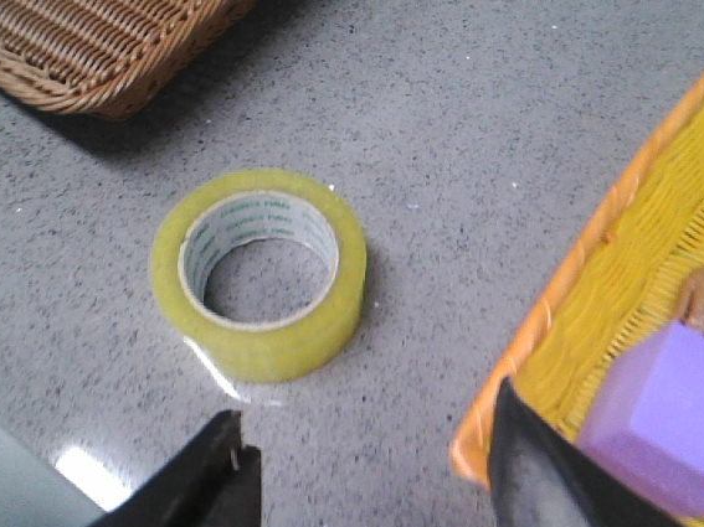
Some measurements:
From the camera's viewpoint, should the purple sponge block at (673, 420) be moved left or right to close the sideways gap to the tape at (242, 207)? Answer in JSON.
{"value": "left"}
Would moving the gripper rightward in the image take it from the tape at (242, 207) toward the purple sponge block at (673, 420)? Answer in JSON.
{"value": "yes"}
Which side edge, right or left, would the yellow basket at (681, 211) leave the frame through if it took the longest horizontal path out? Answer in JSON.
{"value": "left"}
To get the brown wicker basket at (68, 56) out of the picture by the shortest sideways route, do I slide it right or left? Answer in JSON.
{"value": "left"}
